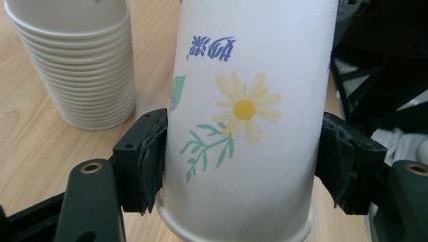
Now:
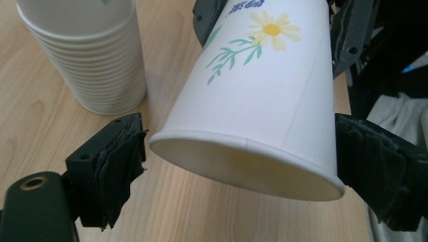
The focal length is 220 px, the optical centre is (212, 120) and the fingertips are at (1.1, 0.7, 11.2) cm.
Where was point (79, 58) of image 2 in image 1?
[63, 59]
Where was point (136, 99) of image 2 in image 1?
[123, 114]
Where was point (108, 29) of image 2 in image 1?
[99, 30]
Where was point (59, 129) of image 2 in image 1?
[31, 141]
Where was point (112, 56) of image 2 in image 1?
[100, 61]
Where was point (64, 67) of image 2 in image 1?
[45, 68]
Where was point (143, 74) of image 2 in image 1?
[133, 88]
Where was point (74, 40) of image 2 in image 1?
[60, 37]
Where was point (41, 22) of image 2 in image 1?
[25, 14]
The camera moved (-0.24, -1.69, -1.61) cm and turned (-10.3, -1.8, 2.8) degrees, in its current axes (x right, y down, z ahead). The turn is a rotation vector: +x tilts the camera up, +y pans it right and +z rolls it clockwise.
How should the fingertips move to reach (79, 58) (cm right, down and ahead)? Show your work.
Same point in image 1: (63, 59)
Lens distortion: small
Corrected for the turn = (63, 59) rotated by (10.3, 1.8, -2.8) degrees = (60, 23)
Disparity in y = 23 - 58 = -35 px
Pixels from centre = 23 - 120 = -97 px
Depth = (focal length * move down - pixels from centre * move ahead) / disparity = (220 * (-1.69) - (-97) * (-1.61)) / (-35) = (-371.8 - 156.17) / (-35) = -527.97 / (-35) = 15.1 cm
Right of the camera: about -9.3 cm
Down from the camera: about -4.3 cm
Offset = (right, down, depth) - fingertips = (-9.3, -4.3, 15.1) - (1.1, 0.7, 11.2) = (-10.4, -5.0, 3.9) cm
Between the fingers? no
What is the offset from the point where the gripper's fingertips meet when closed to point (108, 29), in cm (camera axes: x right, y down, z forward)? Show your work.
Same point in image 1: (99, 30)
Lens distortion: small
Corrected for the turn = (99, 30) rotated by (10.3, 1.8, -2.8) degrees = (92, -12)
Disparity in y = -12 - 29 = -41 px
Pixels from centre = -12 - 120 = -132 px
Depth = (focal length * move down - pixels from centre * move ahead) / disparity = (220 * (-1.69) - (-132) * (-1.61)) / (-41) = (-371.8 - 212.52) / (-41) = -584.32 / (-41) = 14.3 cm
Right of the camera: about -6.9 cm
Down from the camera: about -6.0 cm
Offset = (right, down, depth) - fingertips = (-6.9, -6.0, 14.3) - (1.1, 0.7, 11.2) = (-8.0, -6.7, 3.1) cm
Between the fingers? no
